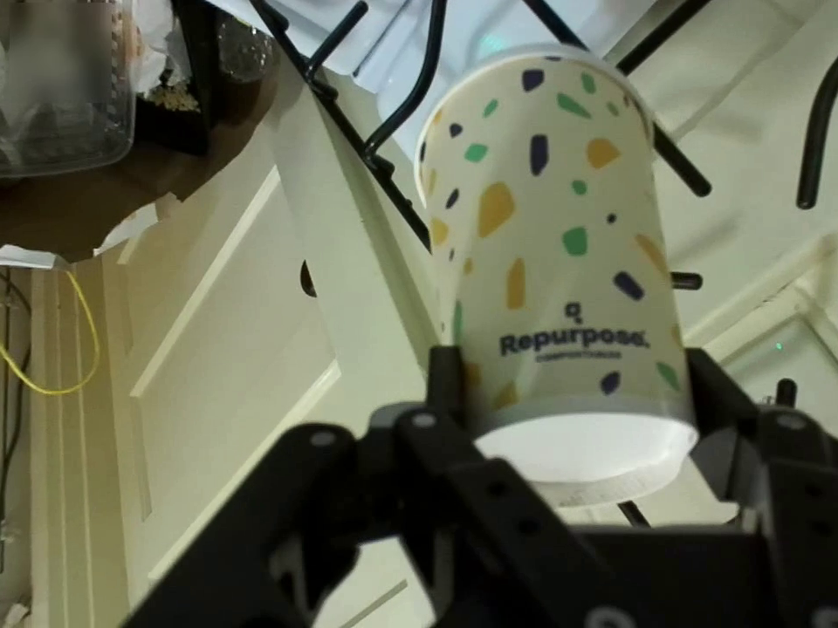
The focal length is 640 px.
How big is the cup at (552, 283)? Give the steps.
True size ≈ 12.8 cm
Edge pixels: (519, 48), (585, 506)
Size in pixels = √((585 − 519)² + (506 − 48)²) = 463 px
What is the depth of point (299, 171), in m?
0.68
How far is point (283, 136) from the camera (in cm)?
72.2
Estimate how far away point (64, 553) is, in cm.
113.9
